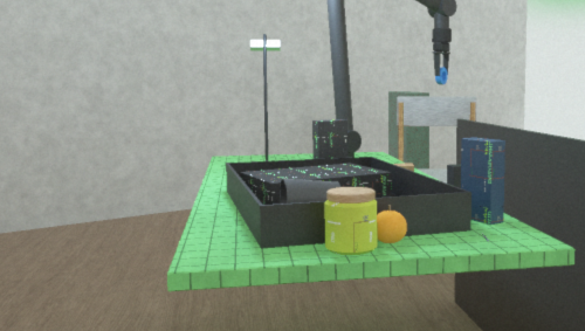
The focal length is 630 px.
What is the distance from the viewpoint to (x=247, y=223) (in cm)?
127.8

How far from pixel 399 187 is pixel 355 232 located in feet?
1.73

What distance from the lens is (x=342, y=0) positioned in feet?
5.95

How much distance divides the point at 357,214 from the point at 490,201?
1.113 feet

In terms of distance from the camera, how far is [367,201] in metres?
1.04

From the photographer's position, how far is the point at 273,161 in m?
1.70

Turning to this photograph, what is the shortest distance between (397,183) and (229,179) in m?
0.41

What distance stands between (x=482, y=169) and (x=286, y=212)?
0.41 meters

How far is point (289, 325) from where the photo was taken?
247.1cm

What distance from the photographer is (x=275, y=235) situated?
3.630 ft

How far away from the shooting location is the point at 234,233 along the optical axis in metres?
1.22

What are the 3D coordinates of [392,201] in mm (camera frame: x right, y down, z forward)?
(181, 66, 1141)

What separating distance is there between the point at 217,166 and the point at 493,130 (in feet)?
3.15

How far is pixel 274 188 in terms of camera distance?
1410 mm

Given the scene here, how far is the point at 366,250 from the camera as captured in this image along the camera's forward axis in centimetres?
104.3

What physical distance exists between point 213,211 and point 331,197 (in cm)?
45.9

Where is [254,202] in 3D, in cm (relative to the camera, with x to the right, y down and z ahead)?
(-6.8, 6.8, 116.2)

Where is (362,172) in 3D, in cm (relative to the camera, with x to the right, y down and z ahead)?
(16.9, 1.7, 153.9)
